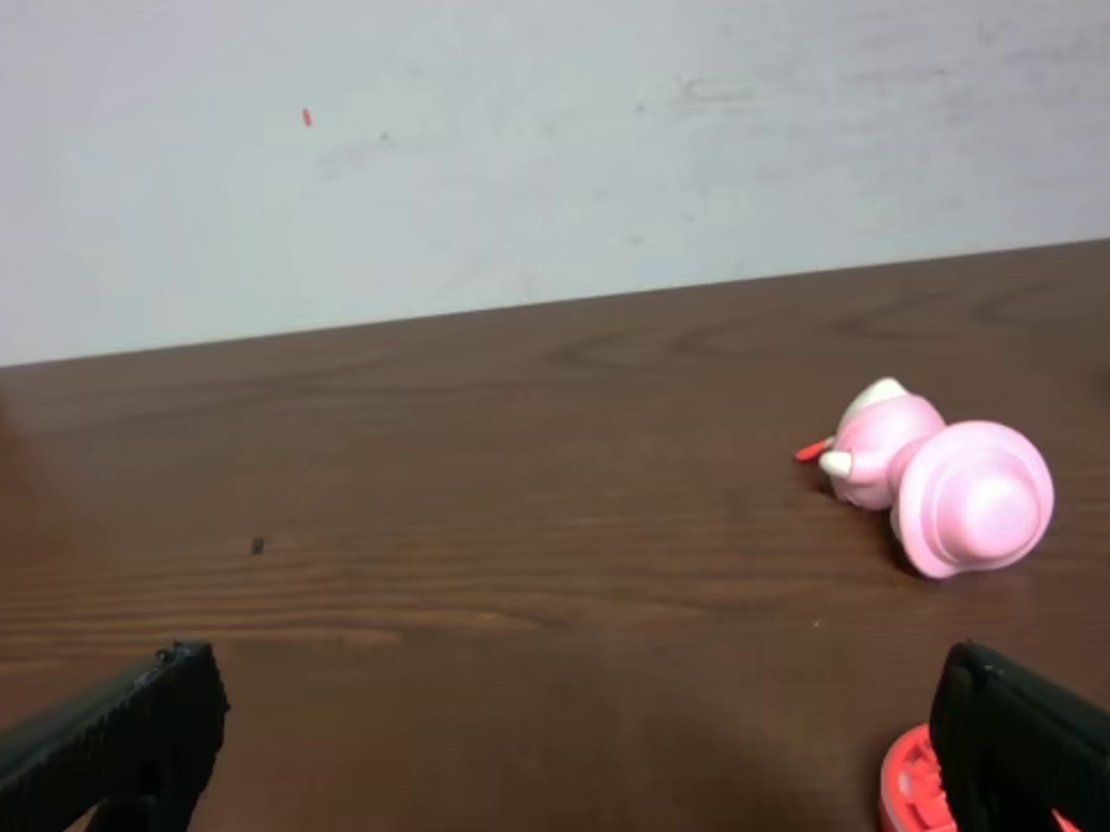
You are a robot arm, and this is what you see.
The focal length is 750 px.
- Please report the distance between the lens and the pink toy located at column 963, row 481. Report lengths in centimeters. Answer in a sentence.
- Relative to the camera, the pink toy located at column 963, row 481 sits at a depth of 29.3 cm.
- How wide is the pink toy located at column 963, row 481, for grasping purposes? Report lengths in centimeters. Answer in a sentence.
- The real width of the pink toy located at column 963, row 481 is roughly 5.5 cm.
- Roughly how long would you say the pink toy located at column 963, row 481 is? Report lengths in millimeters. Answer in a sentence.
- The span of the pink toy located at column 963, row 481 along its longest direction is 96 mm.
